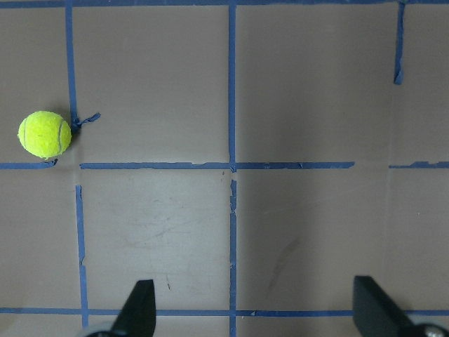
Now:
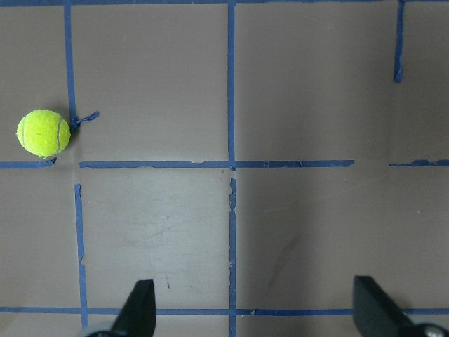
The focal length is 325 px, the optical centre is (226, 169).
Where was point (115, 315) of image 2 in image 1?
[115, 316]
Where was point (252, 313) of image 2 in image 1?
[252, 314]
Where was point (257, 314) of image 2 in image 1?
[257, 316]
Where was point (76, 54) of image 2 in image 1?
[77, 55]
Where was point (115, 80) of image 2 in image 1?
[116, 81]
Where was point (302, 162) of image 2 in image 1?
[302, 164]
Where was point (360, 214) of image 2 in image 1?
[361, 215]
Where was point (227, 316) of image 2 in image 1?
[227, 317]
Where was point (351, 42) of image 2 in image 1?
[352, 44]
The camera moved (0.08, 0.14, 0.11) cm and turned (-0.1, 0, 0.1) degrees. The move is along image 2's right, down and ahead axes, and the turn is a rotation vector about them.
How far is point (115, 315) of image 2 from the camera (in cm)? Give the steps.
Match in image 1: (115, 316)
Lens distortion: small
With the camera's turn undone = (115, 316) rotated by (0.1, 0, -0.1) degrees = (115, 316)
Disparity in y = 316 - 315 = 1 px, too small to triangulate
Estimated depth ≈ 52.8 cm
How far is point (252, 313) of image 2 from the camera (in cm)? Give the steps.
Match in image 1: (252, 314)
Lens distortion: small
With the camera's turn undone = (252, 314) rotated by (0.1, 0, -0.1) degrees = (252, 313)
Disparity in x = 252 - 252 = 0 px, too small to triangulate
Estimated depth ≈ 52.4 cm
